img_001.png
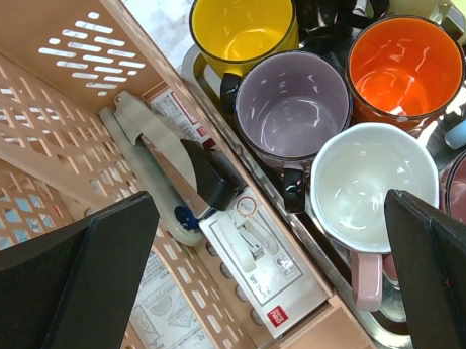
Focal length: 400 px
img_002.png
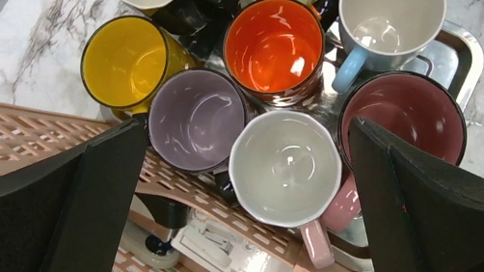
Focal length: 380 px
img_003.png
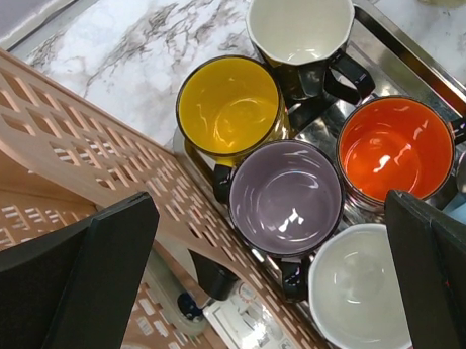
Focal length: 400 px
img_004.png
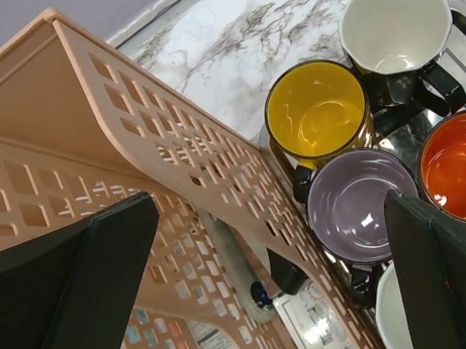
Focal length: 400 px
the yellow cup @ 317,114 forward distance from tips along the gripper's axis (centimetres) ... 21.0
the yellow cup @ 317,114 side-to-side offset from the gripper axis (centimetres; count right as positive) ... +3.9
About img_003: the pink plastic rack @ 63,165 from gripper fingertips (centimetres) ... 8.4
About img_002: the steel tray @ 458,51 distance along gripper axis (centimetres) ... 18.2
